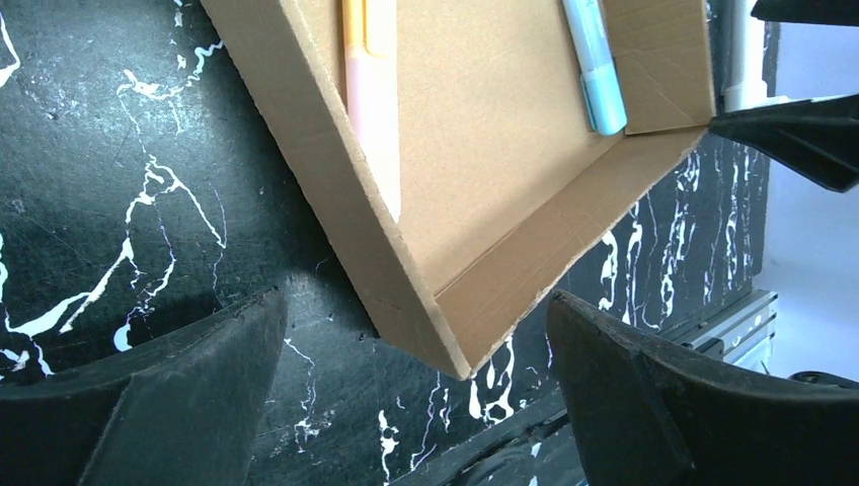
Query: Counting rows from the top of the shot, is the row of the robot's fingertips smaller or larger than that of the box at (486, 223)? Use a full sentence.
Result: The row number is larger for the robot's fingertips.
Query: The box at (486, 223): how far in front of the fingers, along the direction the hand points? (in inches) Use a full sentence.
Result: Along the tool axis, the box at (486, 223) sits beyond the tool tip by 3.7 inches.
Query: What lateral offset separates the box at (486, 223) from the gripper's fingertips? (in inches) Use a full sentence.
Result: The horizontal offset in the image from the tool tip to the box at (486, 223) is 1.6 inches right.
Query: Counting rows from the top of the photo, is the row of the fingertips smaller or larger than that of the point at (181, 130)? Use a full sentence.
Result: The row number is larger for the fingertips.
